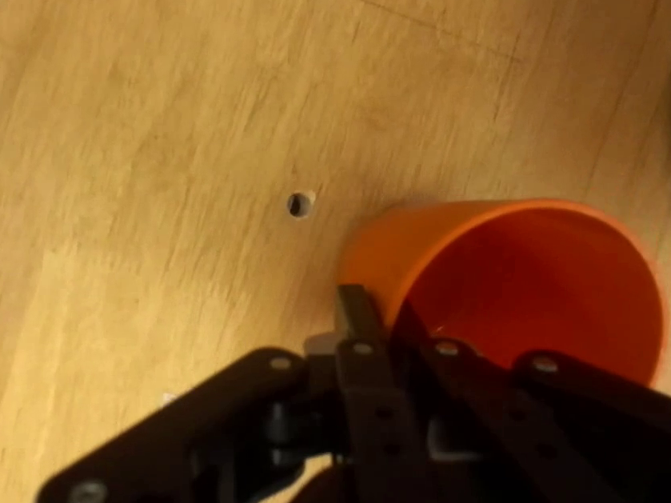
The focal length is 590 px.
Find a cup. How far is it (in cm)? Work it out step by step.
Pixel: (535, 269)
Opposite edges: (339, 259), (664, 300)
Size in pixels = sqrt((664 - 339)**2 + (300 - 259)**2) = 328 px
Real size ~ 10.1 cm
Depth = focal length * real size / size in pixels = 590 * 10.1 / 328 = 18.2 cm
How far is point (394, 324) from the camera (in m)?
0.148
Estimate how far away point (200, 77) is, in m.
0.214
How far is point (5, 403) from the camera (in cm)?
21.7
